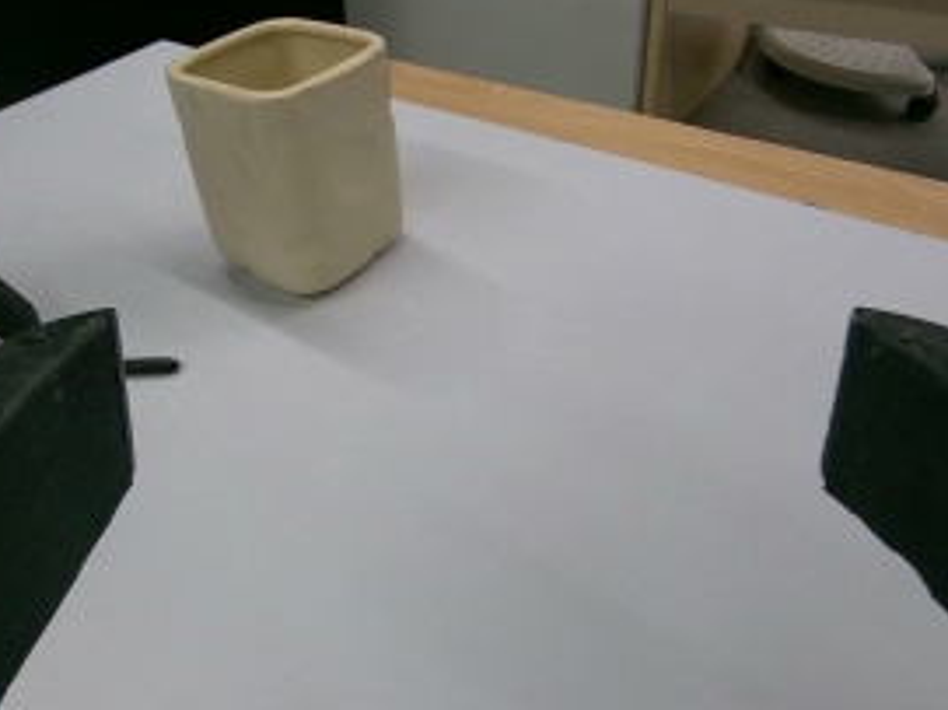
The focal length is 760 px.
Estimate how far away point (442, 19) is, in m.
1.673
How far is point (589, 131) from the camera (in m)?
0.520
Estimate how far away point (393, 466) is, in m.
0.286
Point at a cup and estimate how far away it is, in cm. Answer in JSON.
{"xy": [309, 229], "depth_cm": 34.1}
